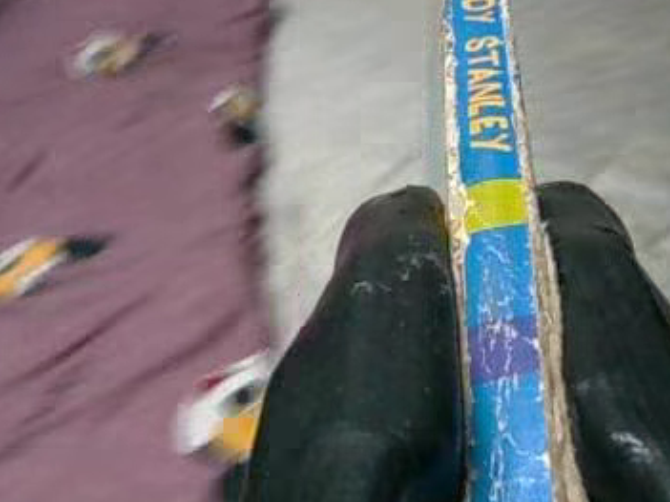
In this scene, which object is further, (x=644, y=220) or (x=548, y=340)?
(x=644, y=220)

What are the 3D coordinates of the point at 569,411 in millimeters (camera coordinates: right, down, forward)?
(20, 14, 65)

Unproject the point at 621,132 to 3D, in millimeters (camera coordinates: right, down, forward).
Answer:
(292, -120, 757)

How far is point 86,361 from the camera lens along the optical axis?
2.112 ft

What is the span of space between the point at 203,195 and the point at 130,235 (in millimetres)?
79

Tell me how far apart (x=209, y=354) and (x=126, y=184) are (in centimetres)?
30.5

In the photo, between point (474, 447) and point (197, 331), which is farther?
point (197, 331)

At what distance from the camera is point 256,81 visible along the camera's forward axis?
101.1 centimetres

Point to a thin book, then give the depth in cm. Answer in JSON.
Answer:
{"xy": [478, 96], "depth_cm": 9.6}

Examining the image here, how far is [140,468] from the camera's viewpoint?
21.60 inches

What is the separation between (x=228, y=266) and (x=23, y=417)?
189 millimetres

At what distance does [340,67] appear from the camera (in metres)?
1.015

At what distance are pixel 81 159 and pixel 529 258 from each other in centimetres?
90.2

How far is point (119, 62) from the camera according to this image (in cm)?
110.9

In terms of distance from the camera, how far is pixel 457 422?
0.064 meters

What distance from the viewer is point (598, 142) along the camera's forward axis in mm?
751

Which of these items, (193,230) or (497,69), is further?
(193,230)

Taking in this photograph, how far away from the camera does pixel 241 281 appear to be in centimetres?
67.0
